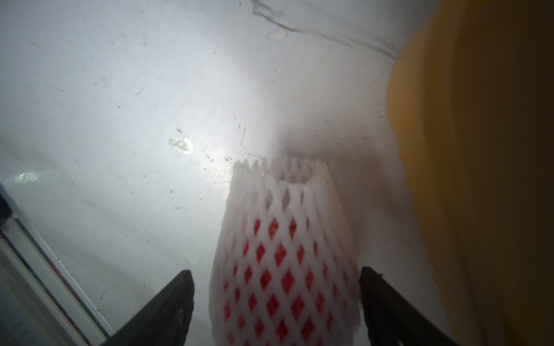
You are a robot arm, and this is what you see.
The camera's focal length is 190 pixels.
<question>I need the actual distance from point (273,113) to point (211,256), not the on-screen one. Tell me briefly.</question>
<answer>The direct distance between point (273,113) and point (211,256) works out to 11.5 cm.</answer>
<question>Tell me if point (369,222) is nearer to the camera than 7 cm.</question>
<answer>Nope.</answer>
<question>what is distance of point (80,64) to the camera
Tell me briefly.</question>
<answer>Point (80,64) is at a depth of 14.3 cm.</answer>
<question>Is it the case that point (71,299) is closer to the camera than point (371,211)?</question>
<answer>Nope.</answer>
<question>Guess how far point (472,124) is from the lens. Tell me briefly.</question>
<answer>In this image, the depth of point (472,124) is roughly 10.6 cm.</answer>
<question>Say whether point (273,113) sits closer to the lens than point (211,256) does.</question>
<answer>Yep.</answer>
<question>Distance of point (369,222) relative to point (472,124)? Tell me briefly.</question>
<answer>The vector from point (472,124) to point (369,222) has a length of 7.6 cm.</answer>
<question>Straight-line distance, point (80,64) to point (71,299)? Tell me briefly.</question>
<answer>Point (80,64) and point (71,299) are 21.6 cm apart.</answer>
